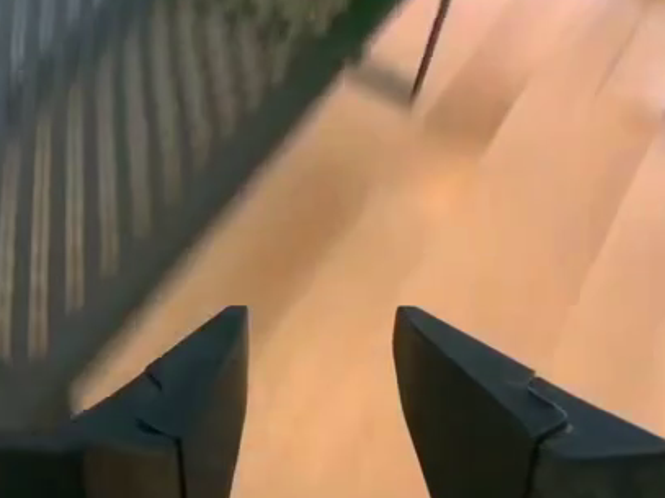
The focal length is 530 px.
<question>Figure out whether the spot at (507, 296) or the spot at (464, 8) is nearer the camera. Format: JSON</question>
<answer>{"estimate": "spot at (507, 296)"}</answer>
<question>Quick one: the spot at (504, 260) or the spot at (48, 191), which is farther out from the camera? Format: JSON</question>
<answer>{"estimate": "spot at (504, 260)"}</answer>
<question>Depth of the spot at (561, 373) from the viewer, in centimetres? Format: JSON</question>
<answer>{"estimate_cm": 32.3}</answer>
